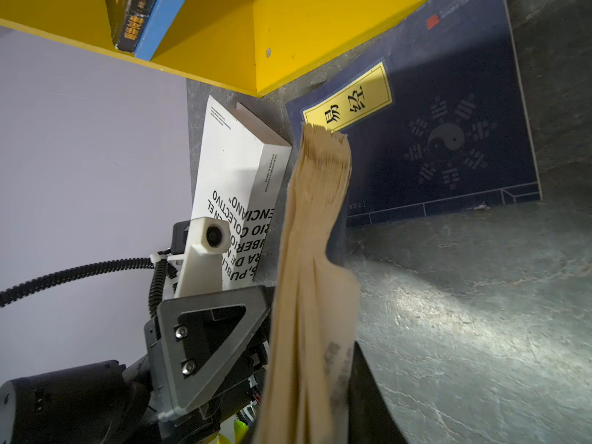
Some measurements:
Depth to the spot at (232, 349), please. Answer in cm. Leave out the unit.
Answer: 16
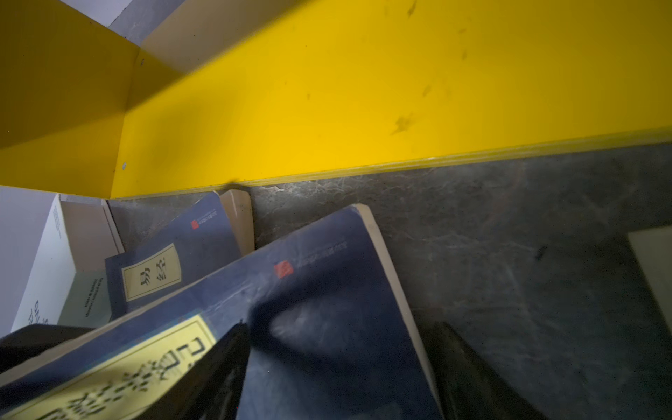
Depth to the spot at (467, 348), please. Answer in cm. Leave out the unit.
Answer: 8
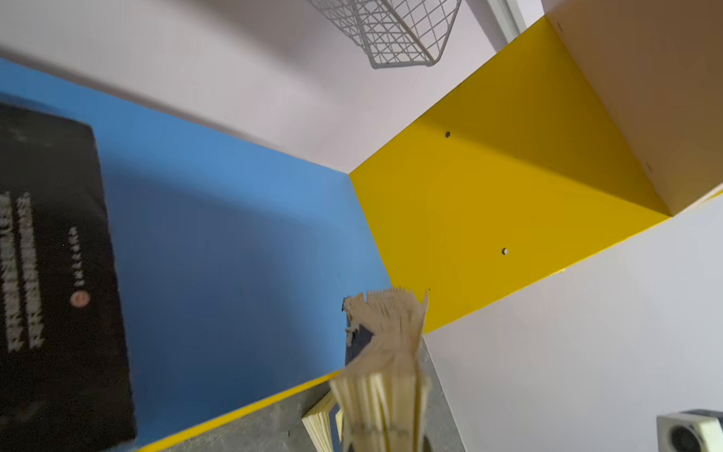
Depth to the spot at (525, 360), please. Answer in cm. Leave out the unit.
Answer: 64
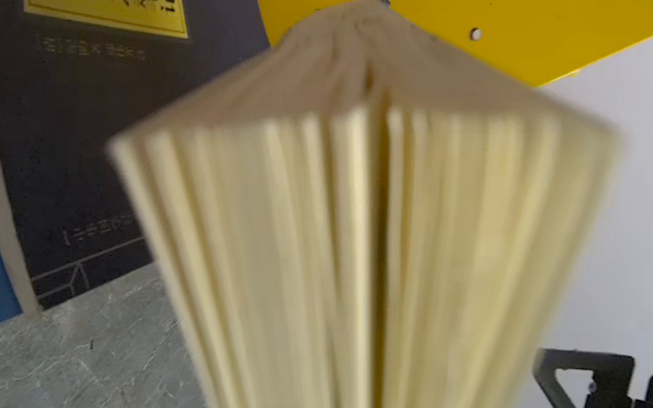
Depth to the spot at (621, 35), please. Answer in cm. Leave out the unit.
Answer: 23
